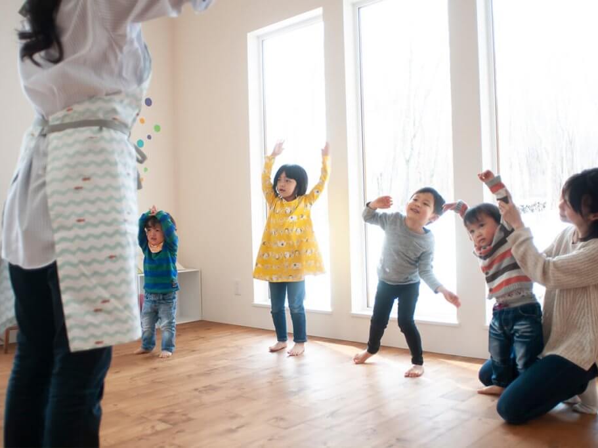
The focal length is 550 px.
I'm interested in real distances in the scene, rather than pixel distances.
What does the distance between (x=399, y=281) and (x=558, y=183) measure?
38.3 inches

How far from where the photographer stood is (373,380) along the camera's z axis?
2.56m

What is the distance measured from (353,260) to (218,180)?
55.6 inches

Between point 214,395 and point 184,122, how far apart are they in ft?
9.41

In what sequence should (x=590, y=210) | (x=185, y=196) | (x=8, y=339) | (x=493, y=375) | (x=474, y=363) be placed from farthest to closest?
(x=185, y=196) > (x=8, y=339) > (x=474, y=363) > (x=493, y=375) > (x=590, y=210)

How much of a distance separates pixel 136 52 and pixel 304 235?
2.38 meters

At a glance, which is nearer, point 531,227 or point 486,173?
point 486,173

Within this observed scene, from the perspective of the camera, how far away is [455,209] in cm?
251

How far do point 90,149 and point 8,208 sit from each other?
22 cm

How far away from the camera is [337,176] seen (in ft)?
11.9

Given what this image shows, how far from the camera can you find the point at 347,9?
361 centimetres

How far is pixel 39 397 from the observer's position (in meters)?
1.00

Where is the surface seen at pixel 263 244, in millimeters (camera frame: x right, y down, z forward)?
(-221, 131, 3453)

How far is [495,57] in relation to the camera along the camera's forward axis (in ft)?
10.1

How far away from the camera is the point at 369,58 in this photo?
367cm

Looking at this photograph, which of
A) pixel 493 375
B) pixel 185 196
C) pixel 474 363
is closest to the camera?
pixel 493 375

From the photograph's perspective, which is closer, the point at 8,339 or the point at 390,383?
the point at 390,383

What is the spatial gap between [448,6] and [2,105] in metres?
2.95

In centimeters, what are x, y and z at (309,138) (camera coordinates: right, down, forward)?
(8, -61, 400)

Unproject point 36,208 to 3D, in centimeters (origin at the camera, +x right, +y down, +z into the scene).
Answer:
(-46, -3, 97)

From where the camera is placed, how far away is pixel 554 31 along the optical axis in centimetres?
288

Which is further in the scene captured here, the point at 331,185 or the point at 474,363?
the point at 331,185

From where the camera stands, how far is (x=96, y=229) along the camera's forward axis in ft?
3.13
